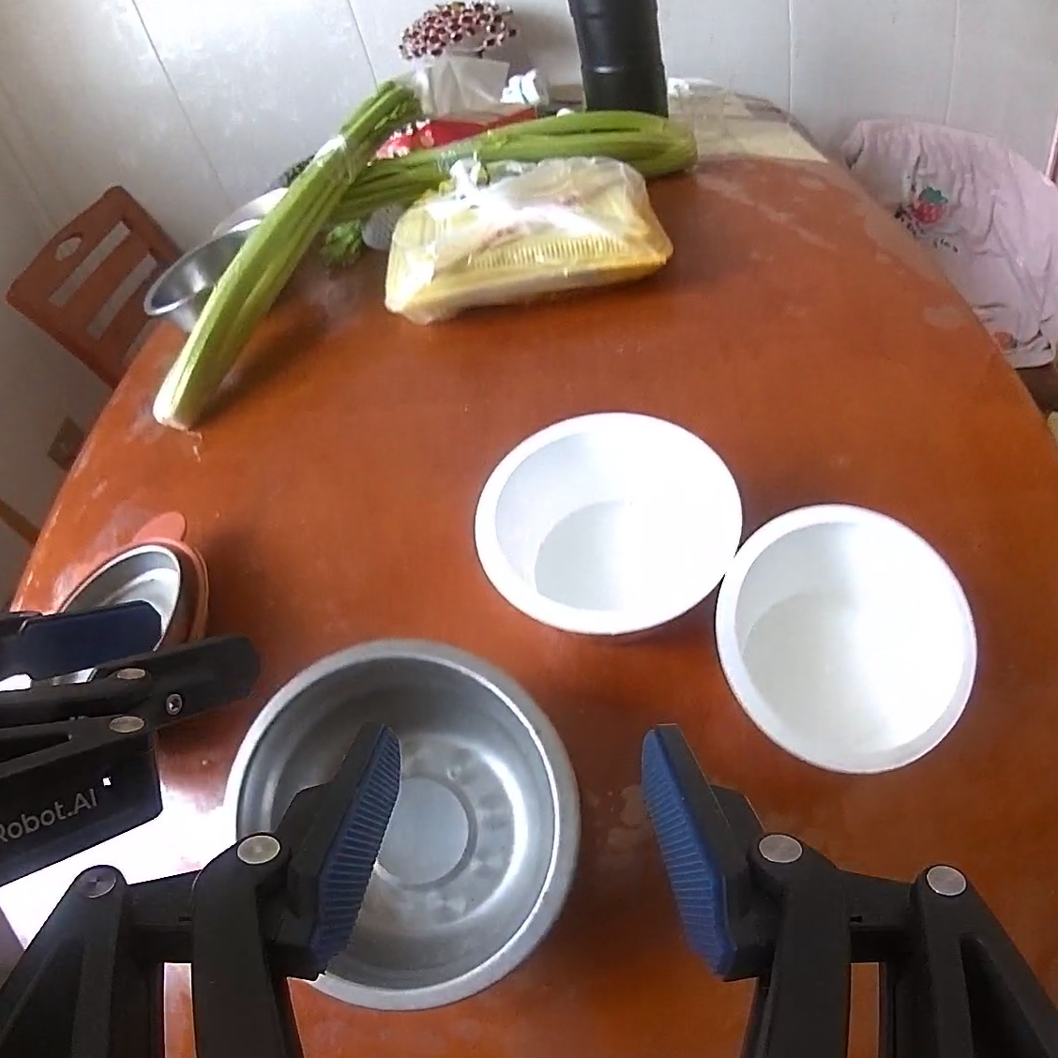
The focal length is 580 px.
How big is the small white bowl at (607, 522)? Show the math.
Actual span ~ 10.9 cm
Edges: (475, 523), (741, 523)
Span in the image = 741 - 475 = 266 px
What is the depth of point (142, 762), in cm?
8.2
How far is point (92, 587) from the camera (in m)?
0.31
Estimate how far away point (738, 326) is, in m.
0.35
